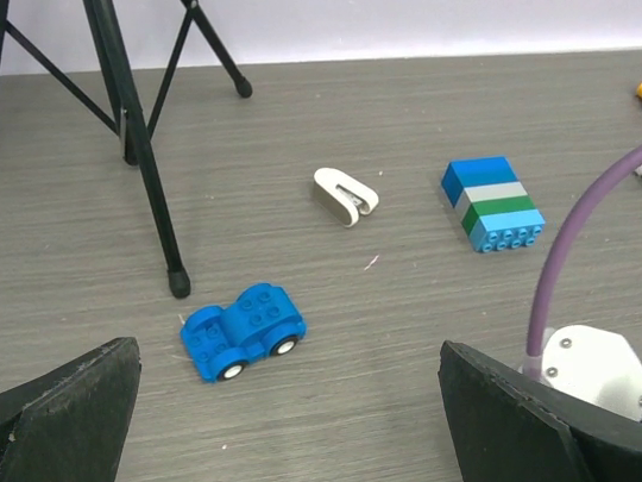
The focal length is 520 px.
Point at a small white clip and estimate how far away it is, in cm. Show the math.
Position in the image: (346, 195)
Edges: (317, 169), (366, 215)
Size in the image = √((366 - 317)² + (215 - 169)²) = 67 px
True size ≈ 6.7 cm
Depth = focal length · true size / size in the image = 520 · 6.7 / 67 = 52.0 cm
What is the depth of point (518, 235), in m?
0.498
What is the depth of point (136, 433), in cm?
38.9
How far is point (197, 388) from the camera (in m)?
0.412
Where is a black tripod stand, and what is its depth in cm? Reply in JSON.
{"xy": [132, 131], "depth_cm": 38.8}
